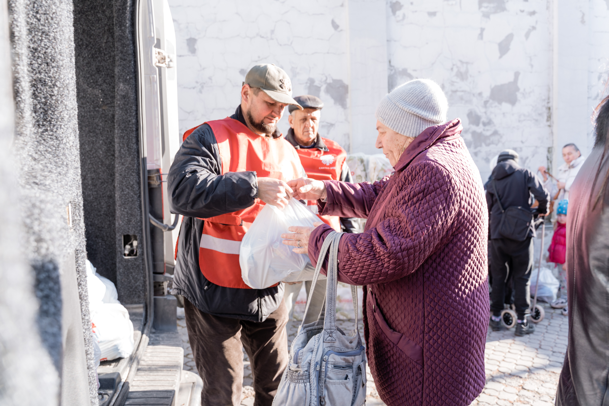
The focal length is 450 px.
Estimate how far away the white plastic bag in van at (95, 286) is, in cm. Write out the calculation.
Edges: (86, 259), (91, 312)
Physical size ≈ 27.5 cm
Size in the image = √((91 − 86)² + (312 − 259)²) = 53 px
Depth = focal length × physical size / size in the image = 450 × 27.5 / 53 = 233.5 cm
